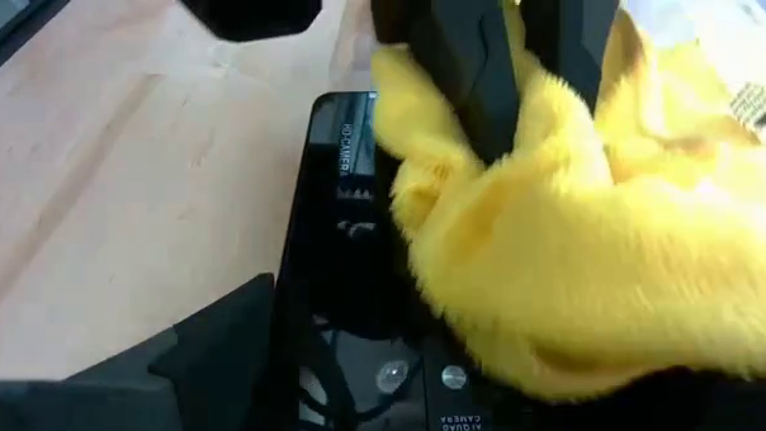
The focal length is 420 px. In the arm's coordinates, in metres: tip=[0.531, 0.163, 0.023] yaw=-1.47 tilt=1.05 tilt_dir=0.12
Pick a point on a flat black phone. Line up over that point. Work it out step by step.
Flat black phone: pixel (346, 228)
Where the gripper would land: (427, 298)
Error right in the picture ~ -0.022 m
Error up in the picture ~ 0.021 m
Picture right, in the arm's axes = (cos(yaw), sin(yaw)) = (cos(-1.47), sin(-1.47)) = (0.101, -0.995)
Picture up, in the arm's axes = (-sin(yaw), cos(yaw)) = (0.995, 0.101)
Move = error right * picture right + error up * picture up = -0.022 * (0.101, -0.995) + 0.021 * (0.995, 0.101) = (0.019, 0.024) m
New position = tip + move = (0.531, 0.163) + (0.019, 0.024) = (0.550, 0.187) m
Length of the move = sqrt(0.019**2 + 0.024**2) = 0.031 m
Lined up to begin with (within 0.02 m)? 0.031 >= 0.02, so no
